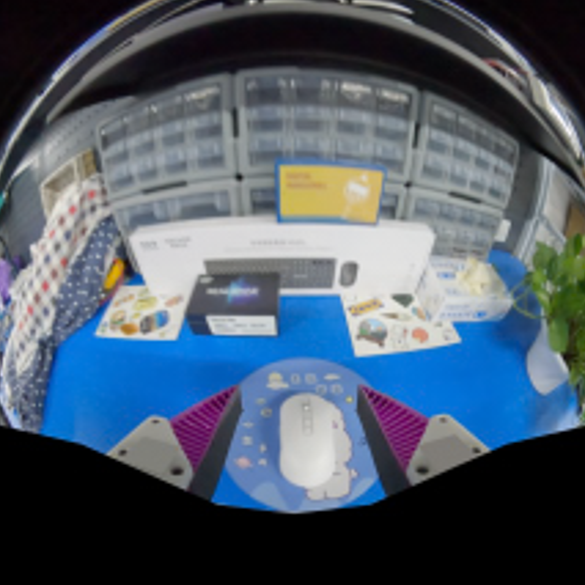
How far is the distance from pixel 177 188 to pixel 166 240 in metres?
0.10

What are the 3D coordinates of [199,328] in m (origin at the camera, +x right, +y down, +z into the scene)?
(-0.147, 0.056, 0.356)

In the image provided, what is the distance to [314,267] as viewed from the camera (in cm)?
39.3

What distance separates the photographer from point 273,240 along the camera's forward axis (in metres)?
0.36

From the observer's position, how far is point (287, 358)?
339 mm

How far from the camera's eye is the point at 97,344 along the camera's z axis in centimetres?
33.8

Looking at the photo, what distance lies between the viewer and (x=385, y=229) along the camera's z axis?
0.34 metres

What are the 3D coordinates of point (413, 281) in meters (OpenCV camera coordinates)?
(0.226, -0.021, 0.410)

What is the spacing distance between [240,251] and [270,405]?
0.769 feet

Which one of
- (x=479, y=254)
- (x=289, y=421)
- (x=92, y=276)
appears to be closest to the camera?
(x=289, y=421)

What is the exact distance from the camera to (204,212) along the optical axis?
389 mm

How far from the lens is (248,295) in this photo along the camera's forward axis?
1.184 feet

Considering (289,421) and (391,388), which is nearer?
(289,421)

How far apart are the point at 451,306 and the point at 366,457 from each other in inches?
11.12

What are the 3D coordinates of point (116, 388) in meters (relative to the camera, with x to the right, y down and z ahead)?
(-0.281, 0.152, 0.280)

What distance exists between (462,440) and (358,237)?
32.6 cm

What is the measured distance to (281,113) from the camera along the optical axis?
282 mm

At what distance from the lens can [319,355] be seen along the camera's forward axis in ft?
1.12

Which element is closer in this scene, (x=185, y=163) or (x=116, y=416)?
(x=116, y=416)

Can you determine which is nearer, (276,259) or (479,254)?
(276,259)

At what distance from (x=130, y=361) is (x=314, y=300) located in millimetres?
342

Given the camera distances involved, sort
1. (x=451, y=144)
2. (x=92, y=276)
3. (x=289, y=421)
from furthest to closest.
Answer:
(x=92, y=276), (x=451, y=144), (x=289, y=421)

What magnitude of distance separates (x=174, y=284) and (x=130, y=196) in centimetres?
20.2
